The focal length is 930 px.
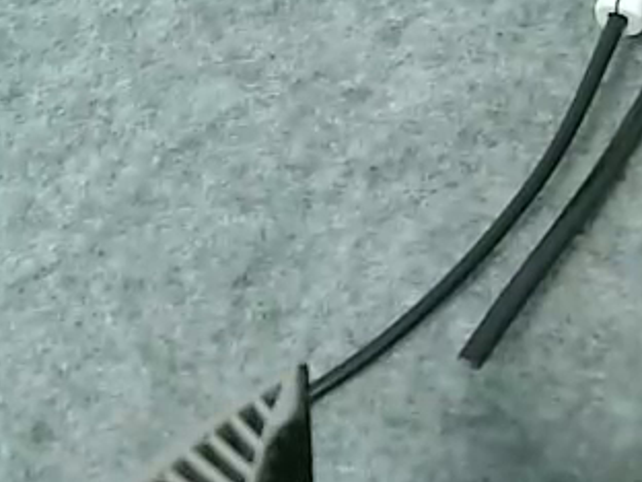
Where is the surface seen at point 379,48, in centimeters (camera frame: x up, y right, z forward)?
(4.6, 1.4, 22.0)

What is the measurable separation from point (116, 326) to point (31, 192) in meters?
0.051

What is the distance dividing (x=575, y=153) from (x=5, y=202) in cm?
14.0

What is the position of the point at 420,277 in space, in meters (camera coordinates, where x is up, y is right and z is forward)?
(-0.007, 0.020, 0.186)

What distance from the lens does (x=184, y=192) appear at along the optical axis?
0.219 metres

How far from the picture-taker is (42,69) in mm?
260

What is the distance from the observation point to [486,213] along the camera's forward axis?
0.615 feet

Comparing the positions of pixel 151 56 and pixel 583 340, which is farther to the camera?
pixel 151 56

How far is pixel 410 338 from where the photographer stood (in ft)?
0.590

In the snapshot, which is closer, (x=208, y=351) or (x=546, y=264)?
(x=546, y=264)

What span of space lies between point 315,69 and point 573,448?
111 mm

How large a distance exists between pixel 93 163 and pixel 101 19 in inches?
1.95

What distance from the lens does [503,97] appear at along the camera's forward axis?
0.200 m

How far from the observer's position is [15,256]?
0.228 metres

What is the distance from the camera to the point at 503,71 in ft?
0.669

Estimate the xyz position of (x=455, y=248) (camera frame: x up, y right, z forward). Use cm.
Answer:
(-0.1, 2.7, 18.6)

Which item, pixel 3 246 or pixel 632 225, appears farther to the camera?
pixel 3 246

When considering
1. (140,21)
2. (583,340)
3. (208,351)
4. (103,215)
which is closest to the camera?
(583,340)

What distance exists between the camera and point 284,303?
194 millimetres

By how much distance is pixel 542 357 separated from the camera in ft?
0.552

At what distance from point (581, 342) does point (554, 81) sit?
0.203ft

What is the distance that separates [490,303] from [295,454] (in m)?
0.076

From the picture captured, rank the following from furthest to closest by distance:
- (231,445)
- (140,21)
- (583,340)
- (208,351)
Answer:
1. (140,21)
2. (208,351)
3. (583,340)
4. (231,445)
